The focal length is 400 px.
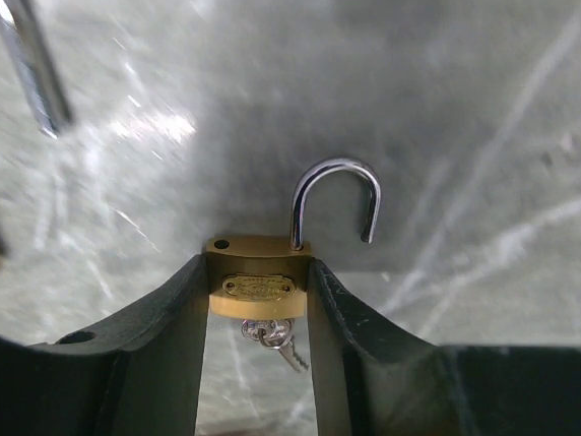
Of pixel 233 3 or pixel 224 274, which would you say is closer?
pixel 233 3

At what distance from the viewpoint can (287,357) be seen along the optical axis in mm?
183

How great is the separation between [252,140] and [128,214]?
0.054m

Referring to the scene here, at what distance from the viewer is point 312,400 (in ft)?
0.660

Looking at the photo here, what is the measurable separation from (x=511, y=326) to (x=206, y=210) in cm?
13.9

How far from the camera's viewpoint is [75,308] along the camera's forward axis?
0.165 metres

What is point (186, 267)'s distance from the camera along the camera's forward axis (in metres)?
0.128

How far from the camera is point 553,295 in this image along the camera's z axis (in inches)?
6.46

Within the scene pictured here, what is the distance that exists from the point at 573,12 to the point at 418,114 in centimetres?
4.6

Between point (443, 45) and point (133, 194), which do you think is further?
point (133, 194)

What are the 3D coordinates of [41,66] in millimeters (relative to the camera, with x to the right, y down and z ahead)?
(-73, -44, 113)

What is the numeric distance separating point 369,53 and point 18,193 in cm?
12.6

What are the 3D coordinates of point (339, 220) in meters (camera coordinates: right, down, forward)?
(0.018, 0.001, 0.143)

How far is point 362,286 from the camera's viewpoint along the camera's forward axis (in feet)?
0.525

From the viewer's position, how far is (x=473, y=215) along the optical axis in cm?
14.3

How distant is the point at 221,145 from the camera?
0.419ft

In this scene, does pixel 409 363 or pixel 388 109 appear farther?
pixel 388 109

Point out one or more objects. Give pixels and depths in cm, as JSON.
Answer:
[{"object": "key", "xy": [277, 340], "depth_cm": 17.0}, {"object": "table", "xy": [442, 125], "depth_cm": 12.5}, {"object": "shackle", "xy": [335, 191], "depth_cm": 13.7}, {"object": "brass padlock", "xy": [256, 286], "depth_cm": 14.2}]
